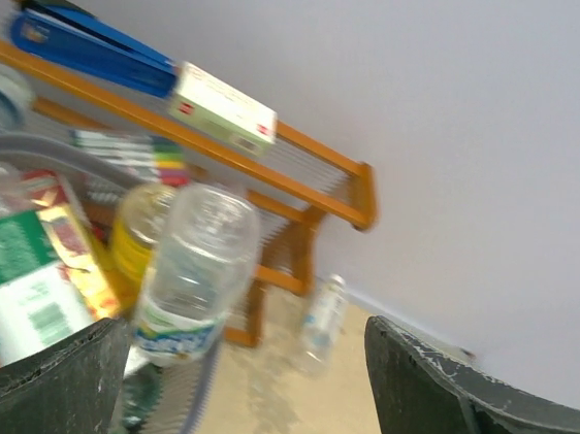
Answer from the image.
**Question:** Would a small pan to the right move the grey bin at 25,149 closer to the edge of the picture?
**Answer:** yes

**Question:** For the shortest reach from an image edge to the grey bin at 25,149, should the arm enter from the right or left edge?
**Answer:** left

